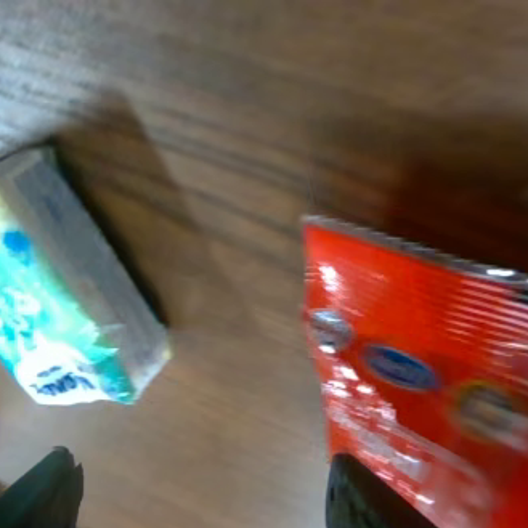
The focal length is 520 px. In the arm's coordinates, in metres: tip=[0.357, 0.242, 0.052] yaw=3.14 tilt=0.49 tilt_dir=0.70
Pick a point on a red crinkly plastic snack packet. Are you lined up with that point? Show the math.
Red crinkly plastic snack packet: at (519, 385)
Spot straight below the gripper: (287, 277)
Gap right in the image ≈ 0.050 m
Gap up in the image ≈ 0.012 m (as if seen from straight overhead; perspective puts the point's pixel below the landing spot)
Image right, in the arm's axes = (cos(yaw), sin(yaw)) = (cos(3.14), sin(3.14)) = (-1.000, 0.002)
Image up, in the arm's axes = (-sin(yaw), cos(yaw)) = (-0.002, -1.000)
Move = gap right · image right + gap up · image up = 0.050 · (-1.000, 0.002) + 0.012 · (-0.002, -1.000) = (-0.050, -0.012) m
New position = tip + move = (0.357, 0.242) + (-0.050, -0.012) = (0.307, 0.230) m
Distance to move = √((-0.050)² + (-0.012)²) = 0.051 m
Lined up (within 0.02 m)? 0.051 ≥ 0.02, so no
